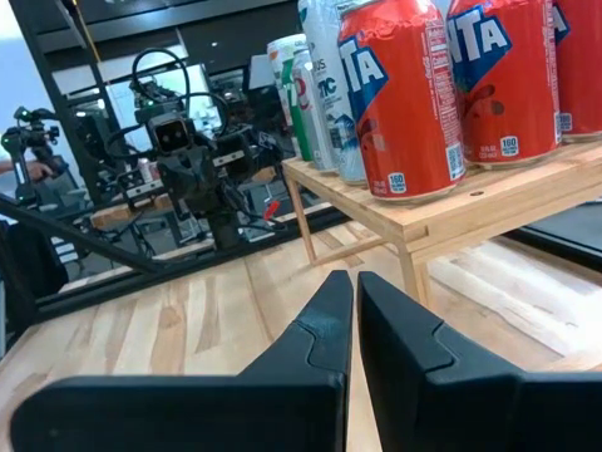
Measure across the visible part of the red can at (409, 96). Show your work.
Actual size ≈ 6.4 cm
Edges: (351, 106), (453, 90)
Apparent size = √((453 - 351)² + (106 - 90)²) = 103 px
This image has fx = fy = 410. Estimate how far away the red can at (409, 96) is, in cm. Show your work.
Distance from the camera = focal length · actual size / apparent size = 410 · 6.4 / 103 = 25.5 cm
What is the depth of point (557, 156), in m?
0.282
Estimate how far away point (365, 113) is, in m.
0.257
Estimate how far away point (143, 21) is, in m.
3.199
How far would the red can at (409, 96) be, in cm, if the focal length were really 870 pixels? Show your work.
Distance from the camera = focal length · actual size / apparent size = 870 · 6.4 / 103 = 54.1 cm
